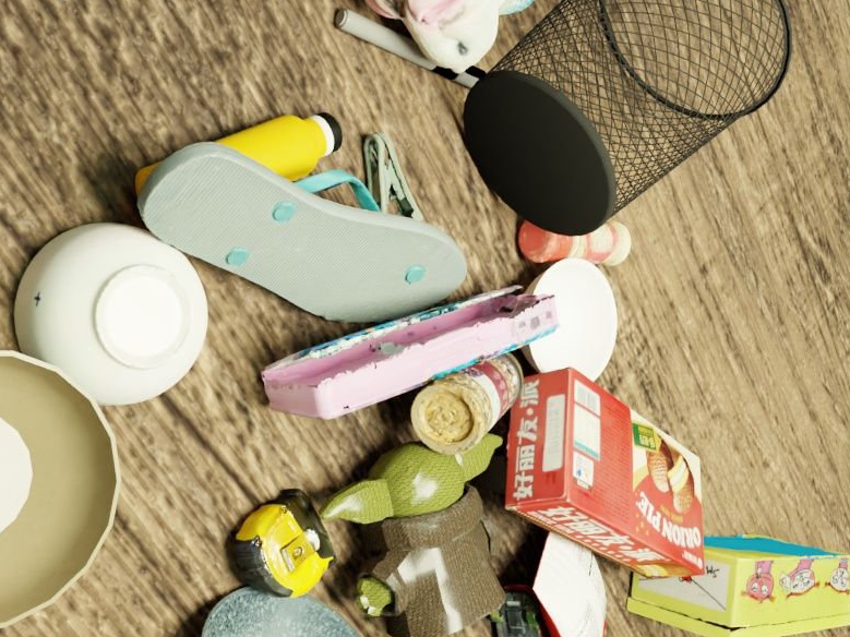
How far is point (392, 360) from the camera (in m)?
0.701
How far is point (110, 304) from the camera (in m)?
0.570
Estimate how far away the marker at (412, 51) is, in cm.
76.2
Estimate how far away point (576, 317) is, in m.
0.833
